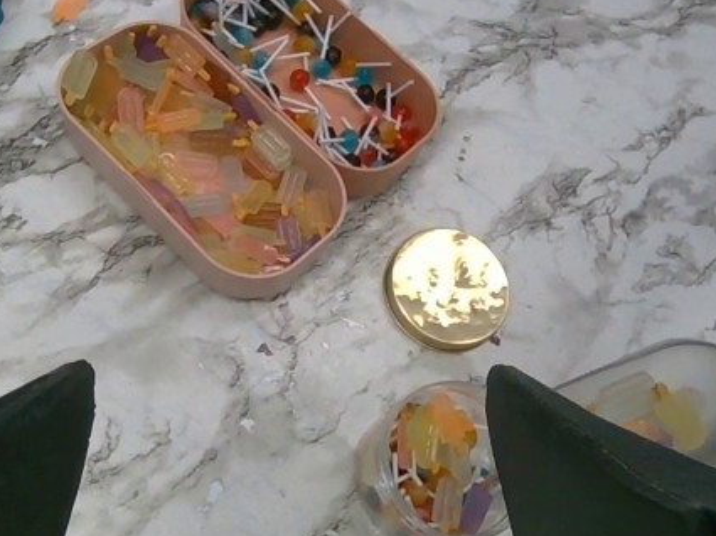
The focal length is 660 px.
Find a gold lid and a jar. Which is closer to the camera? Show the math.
Gold lid: pixel (445, 284), depth ≈ 43.1 cm
Jar: pixel (386, 486), depth ≈ 34.1 cm
Depths: 34.1 < 43.1
Closer to the camera: jar
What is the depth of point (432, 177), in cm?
47.3
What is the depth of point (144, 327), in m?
0.39
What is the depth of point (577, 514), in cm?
9.7
